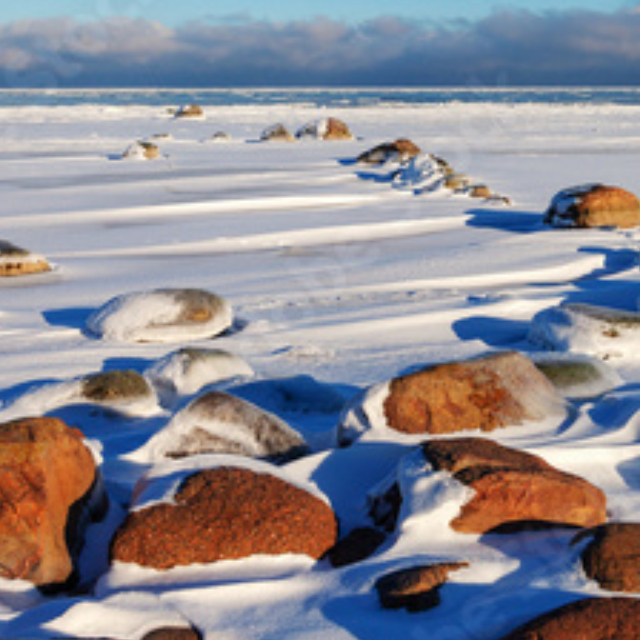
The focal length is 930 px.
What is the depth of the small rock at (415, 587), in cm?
230.9
